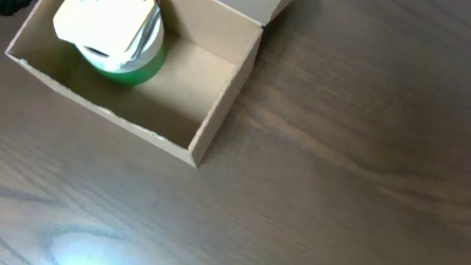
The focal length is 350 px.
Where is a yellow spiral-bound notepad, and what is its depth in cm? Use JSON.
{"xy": [106, 12], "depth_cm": 30.9}
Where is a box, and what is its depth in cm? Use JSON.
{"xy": [172, 109], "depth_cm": 40.0}
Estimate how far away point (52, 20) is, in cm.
32.9
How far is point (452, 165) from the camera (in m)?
0.398
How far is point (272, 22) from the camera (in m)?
0.416
